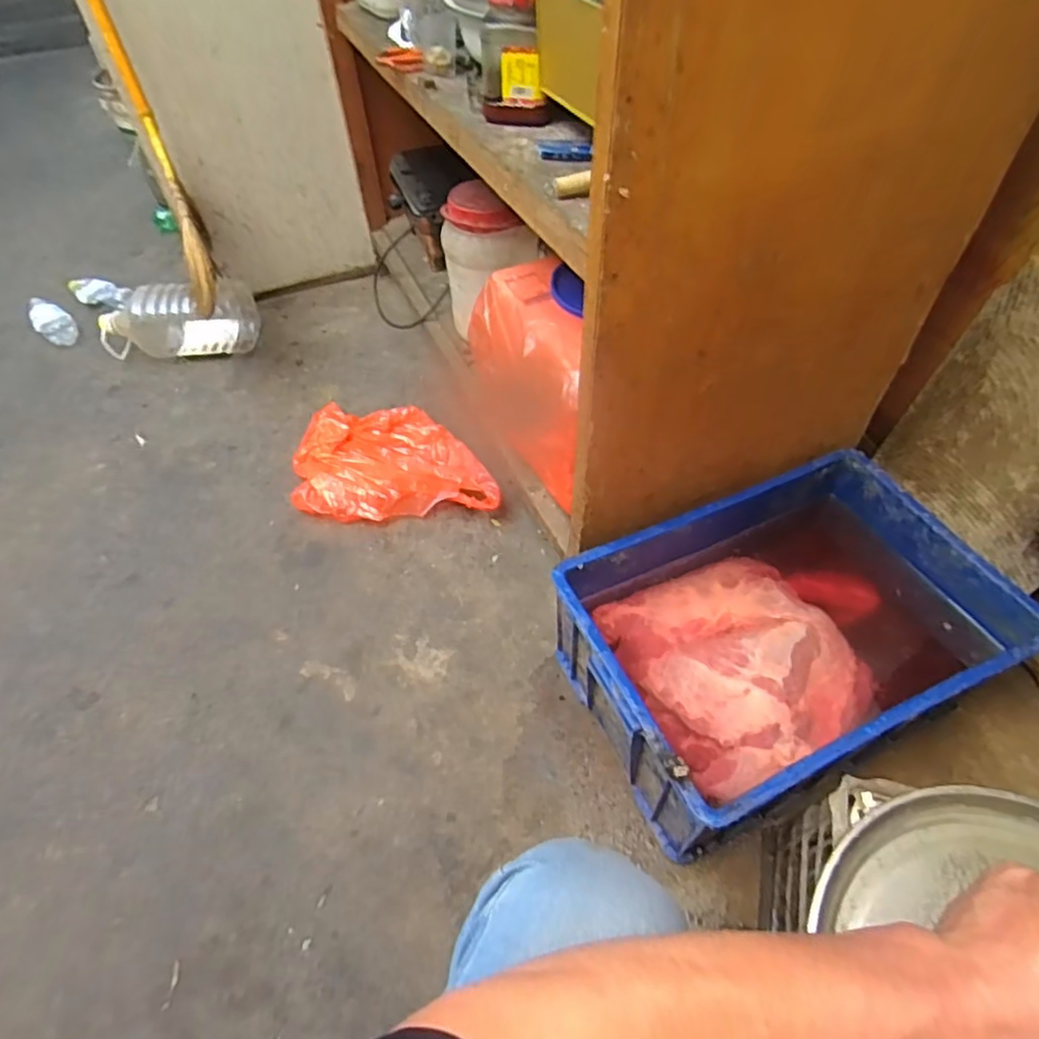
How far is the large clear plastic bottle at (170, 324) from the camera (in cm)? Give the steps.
Edges: (98, 326), (259, 315)
True size ≈ 38.3 cm
Apparent size = √((259 - 98)² + (326 - 315)²) = 161 px
Focal length ≈ 620 px
Depth = focal length · true size / apparent size = 620 · 38.3 / 161 = 147.5 cm
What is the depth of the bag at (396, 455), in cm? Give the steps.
Edges: (291, 493), (502, 499)
True size ≈ 41.4 cm
Apparent size = √((502 - 291)² + (499 - 493)²) = 211 px
Depth = focal length · true size / apparent size = 620 · 41.4 / 211 = 121.6 cm
